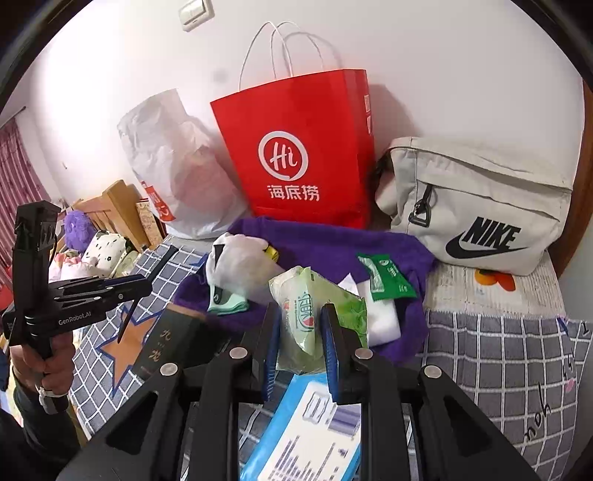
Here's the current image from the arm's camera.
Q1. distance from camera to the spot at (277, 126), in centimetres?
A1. 29 centimetres from the camera.

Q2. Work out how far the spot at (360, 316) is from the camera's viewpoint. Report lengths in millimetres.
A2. Approximately 142 millimetres.

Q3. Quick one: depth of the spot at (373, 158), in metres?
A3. I'd estimate 0.35 metres.

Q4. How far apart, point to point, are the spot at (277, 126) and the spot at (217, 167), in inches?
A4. About 8 inches, straight-line.

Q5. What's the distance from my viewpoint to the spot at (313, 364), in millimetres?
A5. Somewhere near 100 millimetres.

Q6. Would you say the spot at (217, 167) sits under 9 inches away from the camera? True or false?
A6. False.

